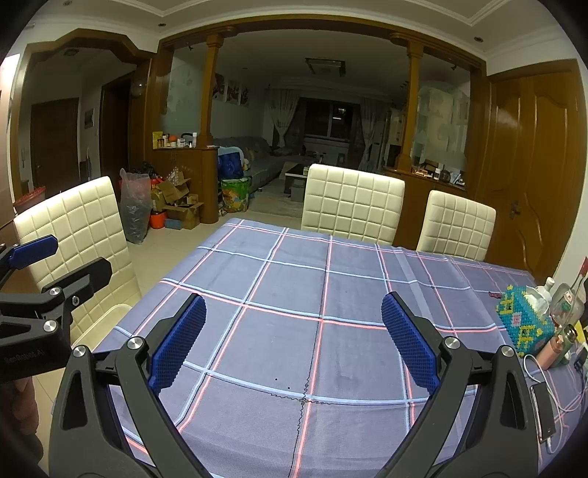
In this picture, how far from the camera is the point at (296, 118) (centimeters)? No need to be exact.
503 cm from the camera.
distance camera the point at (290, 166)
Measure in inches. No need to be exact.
Estimated at 190 in.
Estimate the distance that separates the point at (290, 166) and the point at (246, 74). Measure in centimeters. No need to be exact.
Roughly 236 cm.
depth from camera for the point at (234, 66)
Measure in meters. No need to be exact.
It's about 3.38 m away.
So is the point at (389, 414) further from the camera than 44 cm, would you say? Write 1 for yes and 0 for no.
0
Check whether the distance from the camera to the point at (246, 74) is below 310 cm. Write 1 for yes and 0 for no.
0
